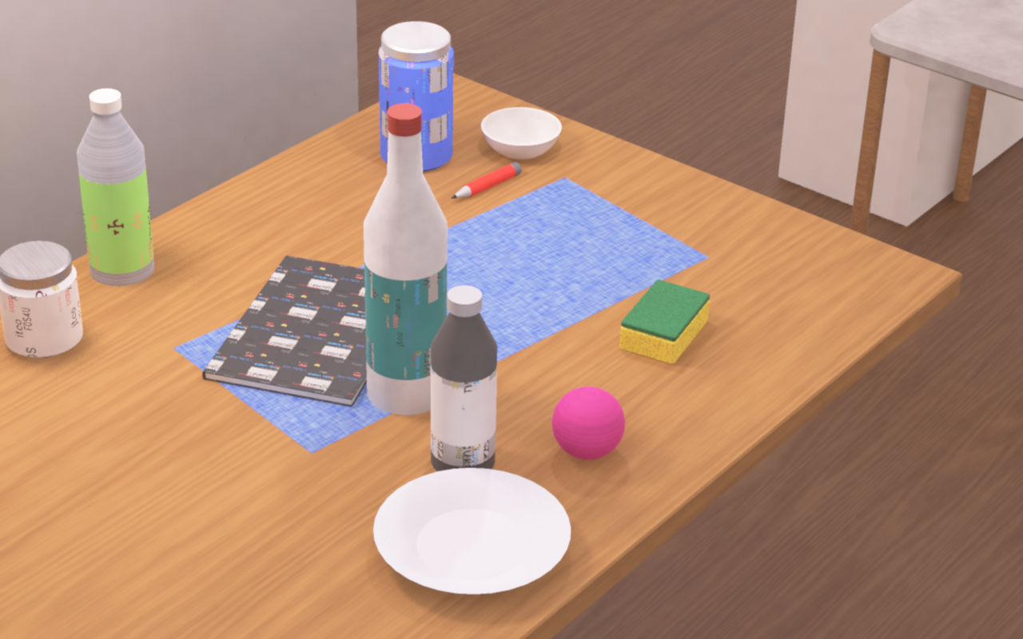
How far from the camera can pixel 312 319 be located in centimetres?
204.5

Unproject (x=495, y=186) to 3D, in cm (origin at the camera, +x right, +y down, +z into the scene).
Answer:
(-1.7, -14.9, 229.3)

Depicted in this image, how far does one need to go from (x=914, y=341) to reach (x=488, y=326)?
4.480ft

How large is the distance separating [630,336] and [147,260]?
507mm

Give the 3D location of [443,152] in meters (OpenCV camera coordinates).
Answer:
(-0.077, -0.188, 2.311)

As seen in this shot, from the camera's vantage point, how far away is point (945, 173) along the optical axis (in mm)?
3592

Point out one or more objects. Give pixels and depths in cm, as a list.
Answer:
- bottle [404,273]: 184.3 cm
- sponge [664,321]: 201.3 cm

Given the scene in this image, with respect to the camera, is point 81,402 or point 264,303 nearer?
point 81,402

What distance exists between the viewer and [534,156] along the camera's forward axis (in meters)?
2.331

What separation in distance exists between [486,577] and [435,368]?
192 millimetres

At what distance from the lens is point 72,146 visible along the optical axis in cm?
229.9

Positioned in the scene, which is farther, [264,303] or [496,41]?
[496,41]

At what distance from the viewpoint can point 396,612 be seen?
66.97 inches

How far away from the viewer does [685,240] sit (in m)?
2.206

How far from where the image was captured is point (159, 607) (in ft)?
5.577

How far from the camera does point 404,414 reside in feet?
6.331

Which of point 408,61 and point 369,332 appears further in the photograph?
point 408,61

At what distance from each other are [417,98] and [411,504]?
2.010 feet
